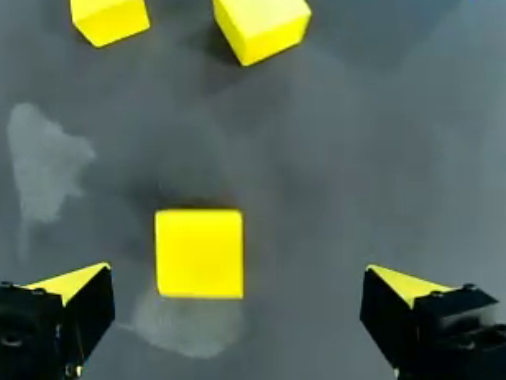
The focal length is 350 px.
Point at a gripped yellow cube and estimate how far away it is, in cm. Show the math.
Position in the image: (196, 242)
Edge pixels: (156, 254), (242, 254)
Size in pixels = 242 - 156 = 86 px
Physical size ≈ 3.0 cm
Distance = focal length × physical size / size in pixels = 350 × 3.0 / 86 = 12.2 cm
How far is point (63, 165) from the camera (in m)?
0.151
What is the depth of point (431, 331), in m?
0.062
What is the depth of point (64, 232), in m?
0.146
